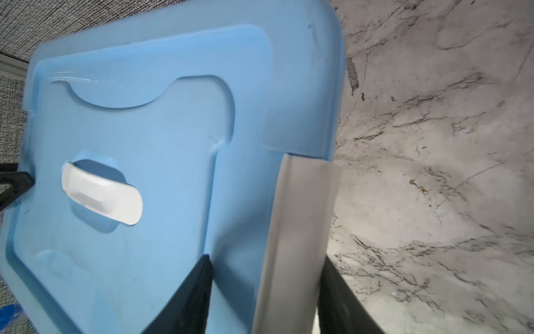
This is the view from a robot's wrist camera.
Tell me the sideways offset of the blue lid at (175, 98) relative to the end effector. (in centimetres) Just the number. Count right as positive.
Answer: -4.8
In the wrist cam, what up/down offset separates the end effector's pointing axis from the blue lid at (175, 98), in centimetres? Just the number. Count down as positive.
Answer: -6.9
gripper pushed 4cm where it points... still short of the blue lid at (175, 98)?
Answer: yes
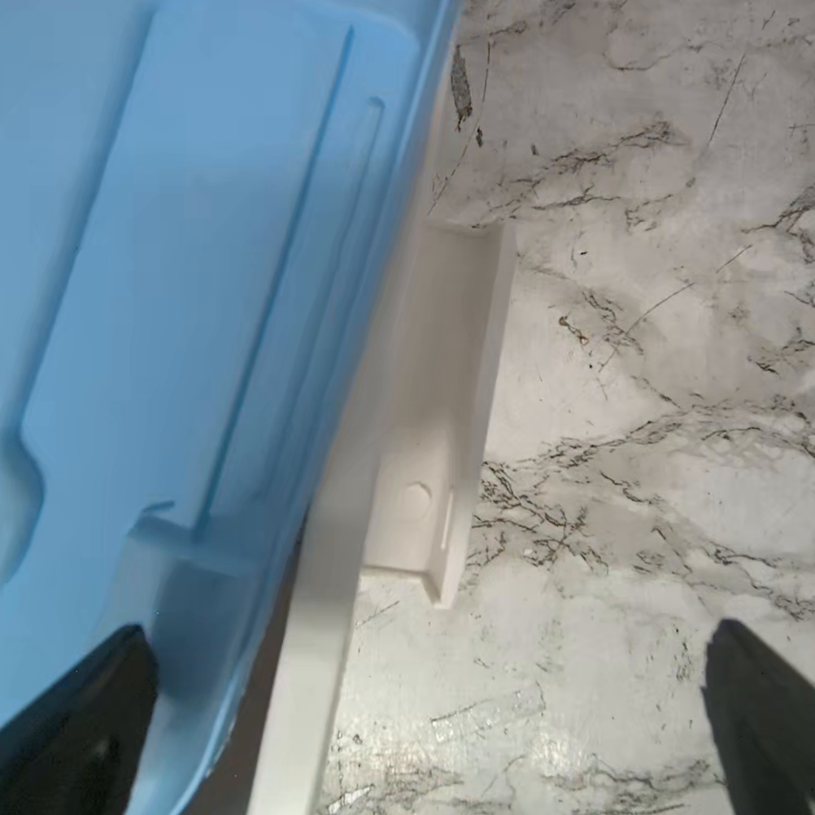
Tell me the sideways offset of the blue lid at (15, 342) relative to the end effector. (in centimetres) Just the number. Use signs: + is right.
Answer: -8.5
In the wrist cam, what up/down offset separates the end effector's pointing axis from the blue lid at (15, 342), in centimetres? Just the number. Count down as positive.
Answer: -3.6
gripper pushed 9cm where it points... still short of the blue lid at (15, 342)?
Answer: no
